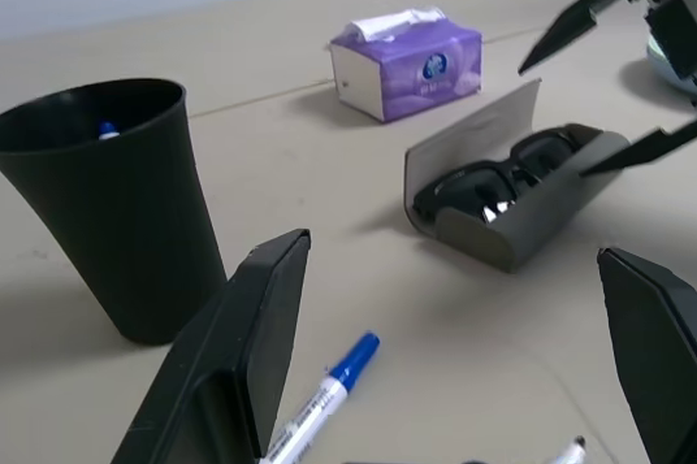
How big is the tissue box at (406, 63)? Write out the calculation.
True size ≈ 15.1 cm
Opposite edges: (334, 78), (482, 49)
Size in pixels = √((482 − 334)² + (78 − 49)²) = 151 px
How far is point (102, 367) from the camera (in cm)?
26.6
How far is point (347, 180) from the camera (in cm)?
40.7
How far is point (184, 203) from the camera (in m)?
0.238
